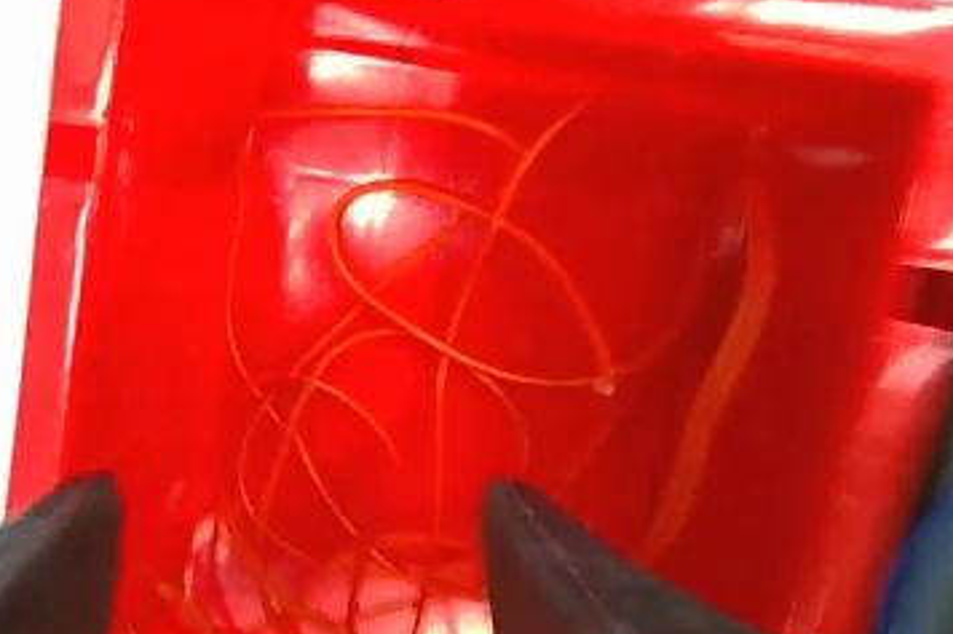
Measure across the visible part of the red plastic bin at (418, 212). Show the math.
Physical size ≈ 12.3 cm
Edges: (25, 377), (907, 502)
Size in the image = √((907 - 25)² + (502 - 377)²) = 891 px
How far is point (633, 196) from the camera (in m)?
0.20
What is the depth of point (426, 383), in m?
0.22
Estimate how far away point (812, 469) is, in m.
0.14
